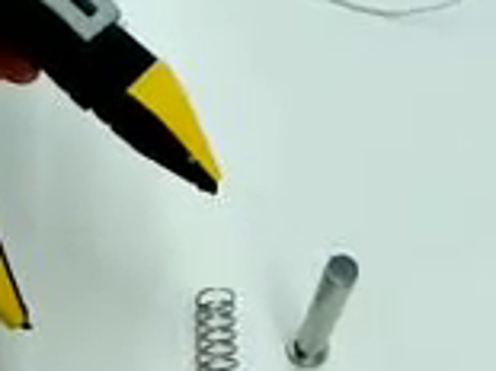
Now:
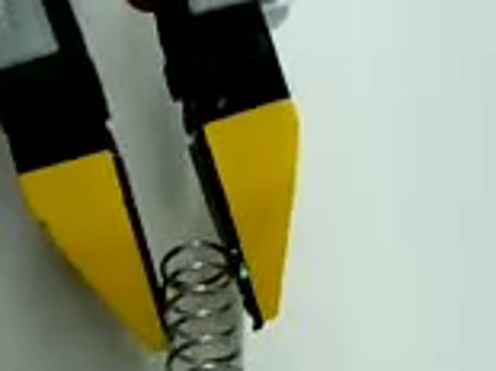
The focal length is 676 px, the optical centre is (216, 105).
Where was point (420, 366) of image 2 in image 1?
out of view
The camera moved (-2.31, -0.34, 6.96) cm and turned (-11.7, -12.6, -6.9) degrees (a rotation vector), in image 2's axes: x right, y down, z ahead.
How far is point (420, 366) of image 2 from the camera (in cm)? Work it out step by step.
Same point in image 1: out of view, so can't triangulate
Depth ≈ 17.1 cm
